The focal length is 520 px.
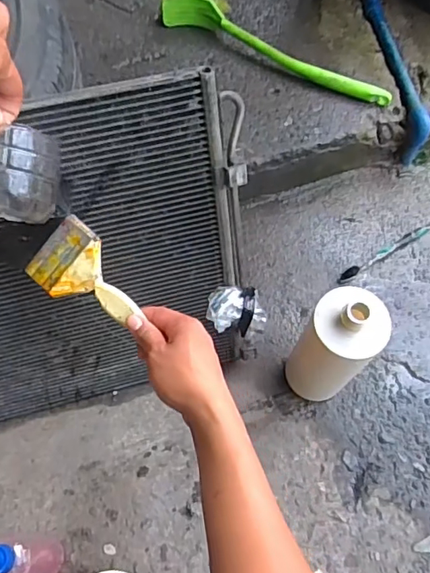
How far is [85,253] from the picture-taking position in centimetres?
47.4

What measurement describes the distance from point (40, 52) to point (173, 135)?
8.87 inches

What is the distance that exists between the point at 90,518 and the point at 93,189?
1.291 feet

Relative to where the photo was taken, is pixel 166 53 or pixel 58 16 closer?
pixel 58 16

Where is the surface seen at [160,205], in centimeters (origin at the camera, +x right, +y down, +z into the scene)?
(-5.5, -8.0, 53.5)

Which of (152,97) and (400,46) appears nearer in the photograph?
(152,97)

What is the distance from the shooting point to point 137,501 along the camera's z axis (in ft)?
2.06

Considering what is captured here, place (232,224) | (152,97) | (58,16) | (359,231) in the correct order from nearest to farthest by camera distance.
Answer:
(152,97), (232,224), (58,16), (359,231)

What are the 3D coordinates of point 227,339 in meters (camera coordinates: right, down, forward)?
(0.016, 0.071, 0.679)

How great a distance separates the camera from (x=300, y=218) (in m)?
0.82

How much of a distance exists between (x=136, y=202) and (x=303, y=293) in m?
0.33

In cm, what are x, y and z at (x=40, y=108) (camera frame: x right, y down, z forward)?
(-14.3, -14.5, 44.4)

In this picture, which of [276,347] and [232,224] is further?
[276,347]

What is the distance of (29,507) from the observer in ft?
2.06

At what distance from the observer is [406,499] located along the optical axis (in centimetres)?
63.1

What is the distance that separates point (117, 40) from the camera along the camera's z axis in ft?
2.82

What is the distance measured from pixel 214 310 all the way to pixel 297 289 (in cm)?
20.7

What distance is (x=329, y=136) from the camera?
0.78 metres

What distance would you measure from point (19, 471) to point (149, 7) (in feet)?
2.44

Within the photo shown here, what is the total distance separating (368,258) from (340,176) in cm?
15.7

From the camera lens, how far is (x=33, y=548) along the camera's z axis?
58.6 cm

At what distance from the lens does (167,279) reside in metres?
0.59

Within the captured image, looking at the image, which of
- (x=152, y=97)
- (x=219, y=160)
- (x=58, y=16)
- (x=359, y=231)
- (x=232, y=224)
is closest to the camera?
(x=152, y=97)
